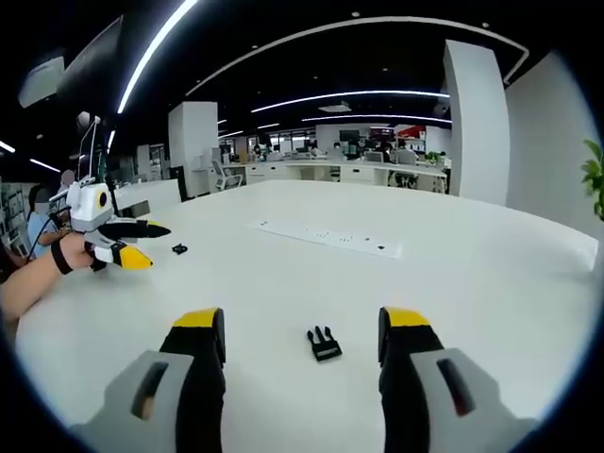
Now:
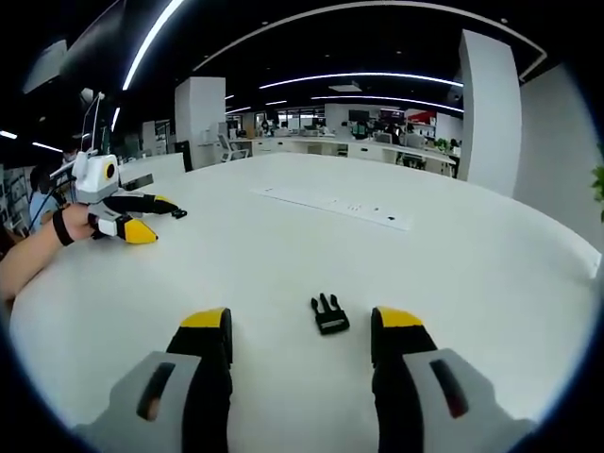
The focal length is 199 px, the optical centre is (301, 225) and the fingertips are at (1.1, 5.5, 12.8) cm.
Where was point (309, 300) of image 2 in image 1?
[305, 332]
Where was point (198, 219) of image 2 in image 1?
[195, 252]
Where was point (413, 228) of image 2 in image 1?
[404, 255]
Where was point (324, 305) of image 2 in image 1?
[319, 336]
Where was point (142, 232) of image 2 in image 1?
[137, 258]
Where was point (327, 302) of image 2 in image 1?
[321, 334]
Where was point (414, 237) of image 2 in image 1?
[404, 264]
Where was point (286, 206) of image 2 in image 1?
[280, 240]
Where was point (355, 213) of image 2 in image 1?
[347, 245]
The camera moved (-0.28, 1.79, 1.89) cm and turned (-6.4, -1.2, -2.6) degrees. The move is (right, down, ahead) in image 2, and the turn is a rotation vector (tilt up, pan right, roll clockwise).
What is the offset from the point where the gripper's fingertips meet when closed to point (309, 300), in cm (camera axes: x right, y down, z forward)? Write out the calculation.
In image 1: (305, 332)
Lens distortion: small
With the camera's turn undone = (305, 332) rotated by (6.4, 1.2, 2.6) degrees = (305, 305)
Shift in y = 305 - 300 = 5 px, too small to triangulate
Estimated depth ≈ 14.4 cm
Right of the camera ≈ 0.6 cm
Down from the camera ≈ 5.7 cm
Offset = (right, down, depth) - fingertips = (0.6, 5.7, 14.4) - (1.1, 5.5, 12.8) = (-0.5, 0.2, 1.6) cm
Between the fingers? no
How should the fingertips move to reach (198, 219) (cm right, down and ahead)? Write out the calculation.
In image 1: (195, 252)
Lens distortion: too large to triangulate
Estimated depth ≈ 27.5 cm
Right of the camera ≈ -15.7 cm
Down from the camera ≈ -1.0 cm
Offset = (right, down, depth) - fingertips = (-15.7, -1.0, 27.5) - (1.1, 5.5, 12.8) = (-16.8, -6.5, 14.7) cm
Between the fingers? no
